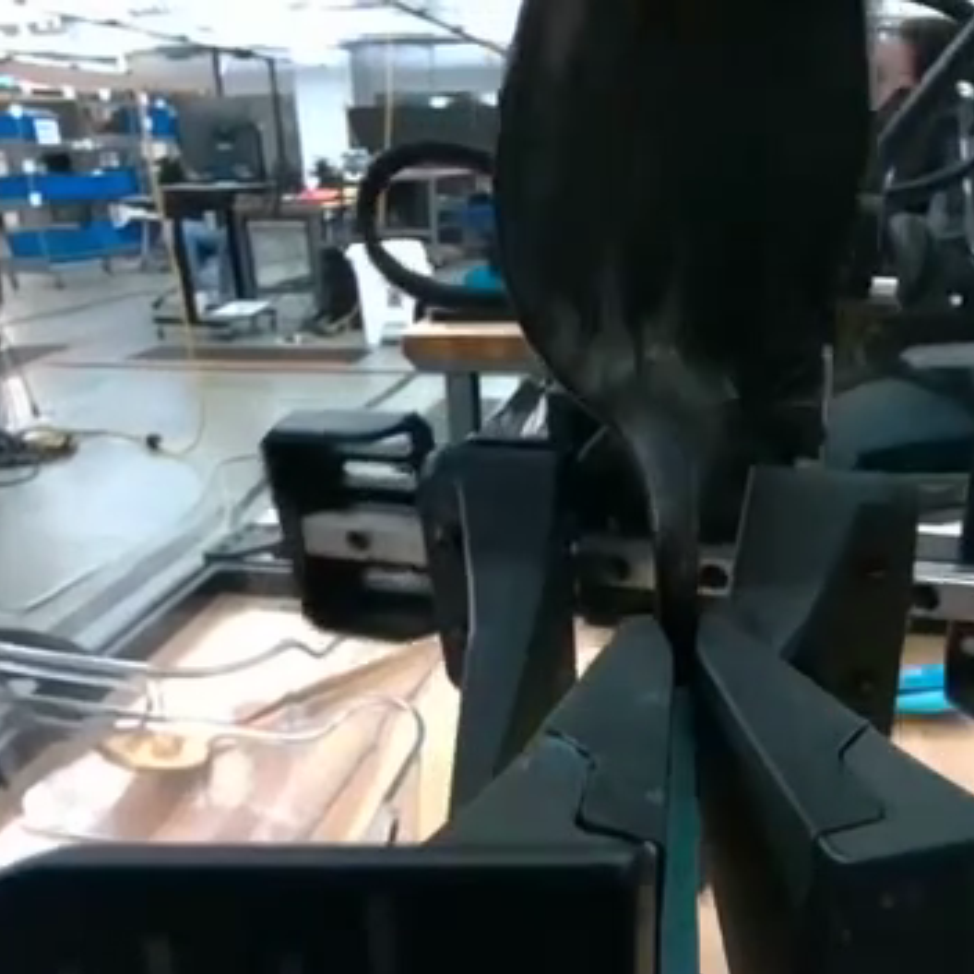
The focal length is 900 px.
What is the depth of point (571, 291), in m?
0.104
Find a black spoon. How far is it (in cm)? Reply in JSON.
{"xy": [671, 250], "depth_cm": 10.2}
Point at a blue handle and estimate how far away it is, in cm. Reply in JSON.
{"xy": [671, 599], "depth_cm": 11.1}
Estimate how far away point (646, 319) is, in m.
0.104
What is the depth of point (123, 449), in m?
3.613
